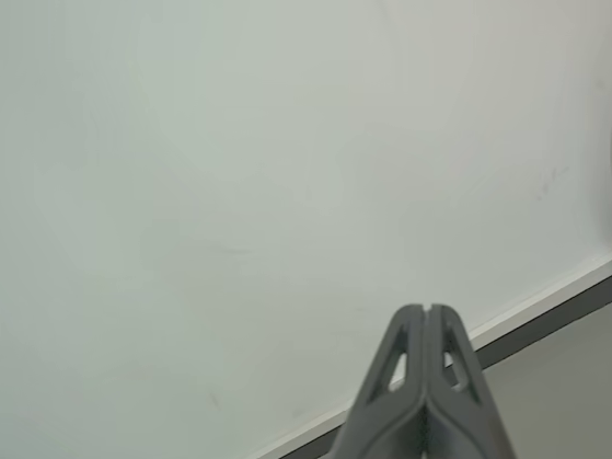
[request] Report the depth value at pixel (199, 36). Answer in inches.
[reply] 22.7 inches
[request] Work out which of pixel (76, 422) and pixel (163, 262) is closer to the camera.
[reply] Pixel (163, 262)
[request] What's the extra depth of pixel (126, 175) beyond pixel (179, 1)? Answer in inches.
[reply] 3.9 inches
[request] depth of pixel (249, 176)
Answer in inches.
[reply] 25.3 inches
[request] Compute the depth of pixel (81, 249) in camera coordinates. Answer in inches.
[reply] 28.3 inches
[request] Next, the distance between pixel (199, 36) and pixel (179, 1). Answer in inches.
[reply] 1.3 inches
